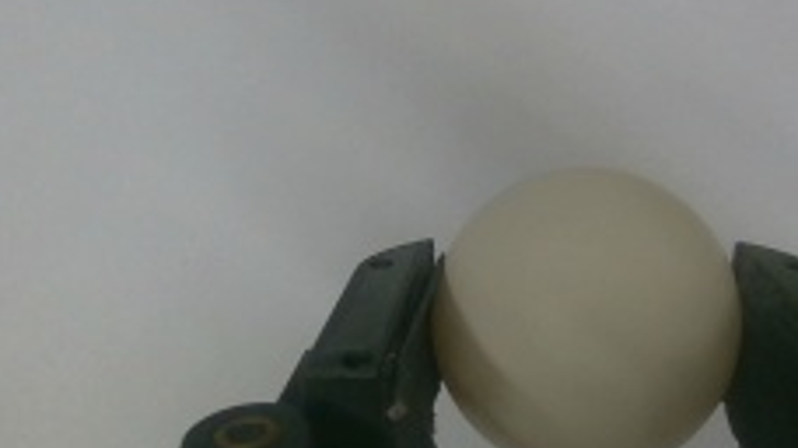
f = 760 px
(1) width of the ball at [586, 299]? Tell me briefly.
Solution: From the image, the width of the ball at [586, 299] is estimated at 3.8 cm.
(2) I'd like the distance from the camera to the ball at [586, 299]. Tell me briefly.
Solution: Measured from the camera, the ball at [586, 299] is 8.8 cm away.
